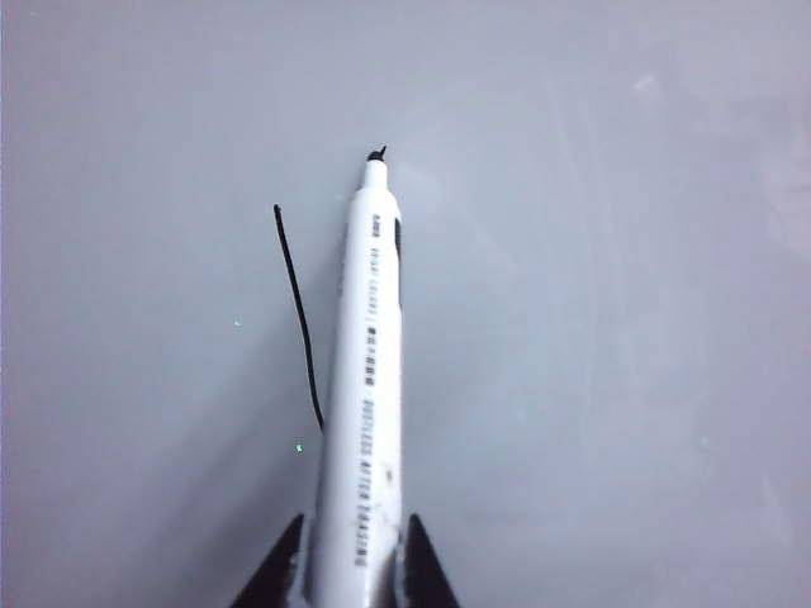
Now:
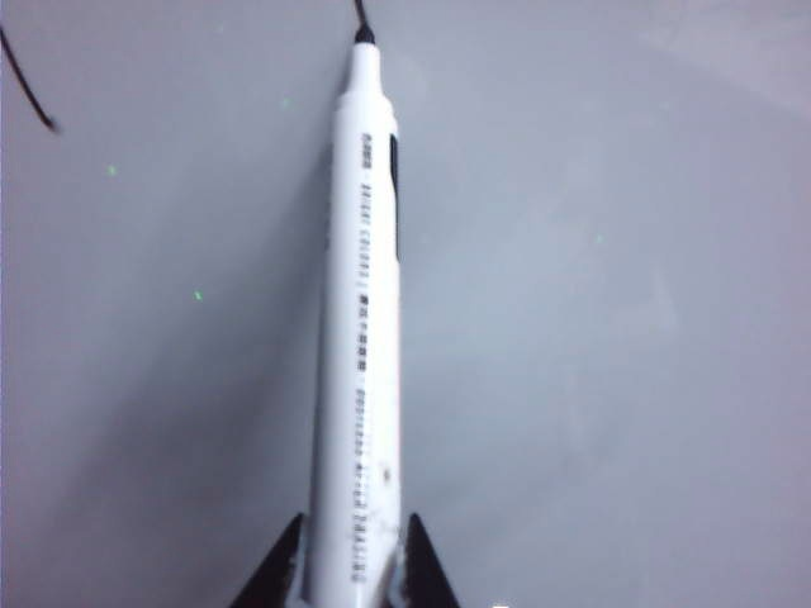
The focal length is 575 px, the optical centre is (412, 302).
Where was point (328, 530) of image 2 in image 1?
moved
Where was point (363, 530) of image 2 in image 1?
moved
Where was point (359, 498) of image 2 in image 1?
moved
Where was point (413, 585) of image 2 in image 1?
on the gripper
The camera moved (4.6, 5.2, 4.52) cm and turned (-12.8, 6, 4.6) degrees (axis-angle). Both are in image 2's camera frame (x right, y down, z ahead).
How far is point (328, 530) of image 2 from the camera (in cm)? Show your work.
In image 1: it moved, so can't triangulate
Depth by eye ~ 8.3 cm
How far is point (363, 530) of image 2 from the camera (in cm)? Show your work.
In image 1: it moved, so can't triangulate
Depth by eye ~ 8.3 cm
